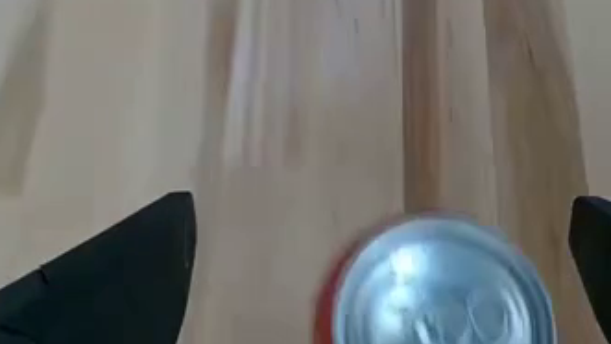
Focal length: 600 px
Operator: Tell me the distance from the viewpoint to point column 405, row 191.
Robot: 0.286 m
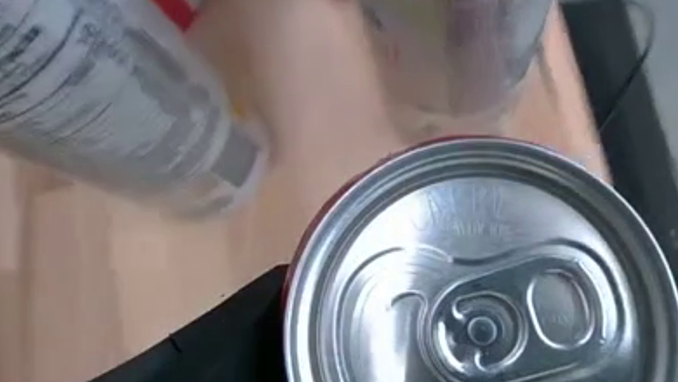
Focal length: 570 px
Operator: Tell me the distance from the viewpoint to point column 244, row 148.
Robot: 0.222 m
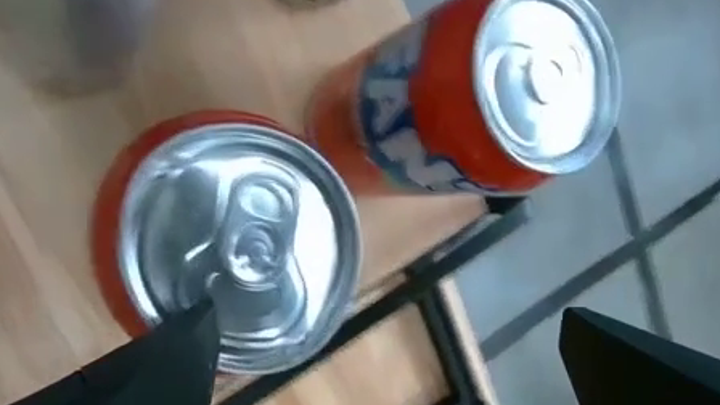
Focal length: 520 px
Operator: Tell me the distance from the viewpoint to point column 563, row 375.
Robot: 1.794 m
